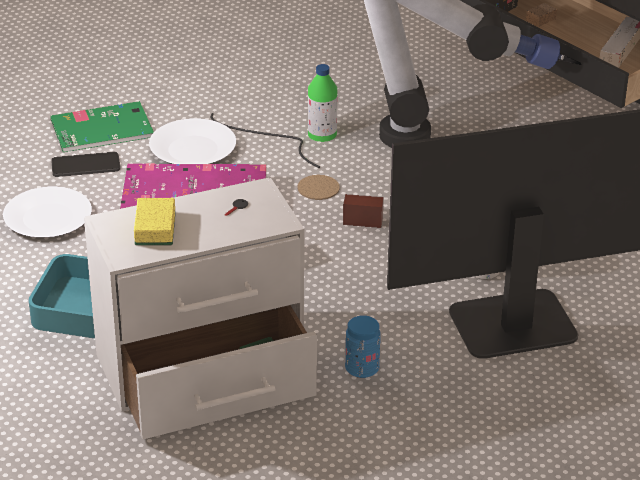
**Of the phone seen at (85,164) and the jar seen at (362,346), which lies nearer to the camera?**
The jar.

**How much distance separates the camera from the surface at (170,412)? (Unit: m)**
3.00 m.

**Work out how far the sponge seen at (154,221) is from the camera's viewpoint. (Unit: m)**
2.96 m.

